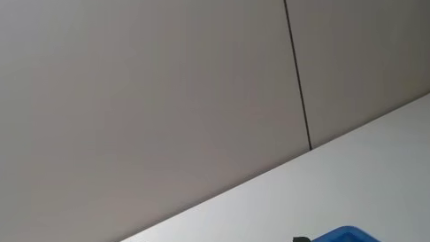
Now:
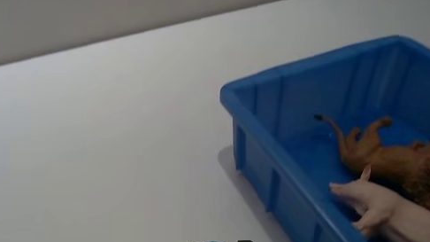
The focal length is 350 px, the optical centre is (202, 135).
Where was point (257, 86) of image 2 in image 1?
out of view
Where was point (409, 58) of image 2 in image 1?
out of view
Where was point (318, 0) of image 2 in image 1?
[297, 166]
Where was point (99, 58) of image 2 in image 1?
out of view
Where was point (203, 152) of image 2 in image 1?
out of view
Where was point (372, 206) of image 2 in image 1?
out of view
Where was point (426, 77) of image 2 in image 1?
out of view
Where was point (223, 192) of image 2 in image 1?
out of view
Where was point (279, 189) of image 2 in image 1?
out of view
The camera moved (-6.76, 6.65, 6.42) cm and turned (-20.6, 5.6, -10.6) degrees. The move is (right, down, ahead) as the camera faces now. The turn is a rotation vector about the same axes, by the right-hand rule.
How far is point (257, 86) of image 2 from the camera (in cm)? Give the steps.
Same point in image 1: out of view, so can't triangulate
Depth by eye: about 25.6 cm
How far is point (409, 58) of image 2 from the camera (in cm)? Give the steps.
Same point in image 1: out of view, so can't triangulate
Depth by eye: about 28.3 cm
